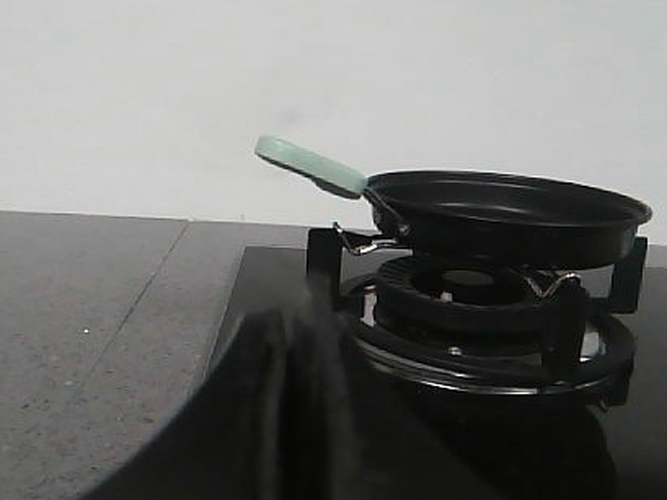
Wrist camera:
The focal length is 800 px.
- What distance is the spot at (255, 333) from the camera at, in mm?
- About 117 mm from the camera.
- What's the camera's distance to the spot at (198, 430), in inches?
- Its depth is about 3 in.
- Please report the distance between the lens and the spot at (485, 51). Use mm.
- 715 mm, roughly.
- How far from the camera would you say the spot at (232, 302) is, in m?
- Its depth is about 0.54 m.
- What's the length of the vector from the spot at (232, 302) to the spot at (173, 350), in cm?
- My estimate is 9 cm.
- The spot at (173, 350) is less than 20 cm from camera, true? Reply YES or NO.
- NO
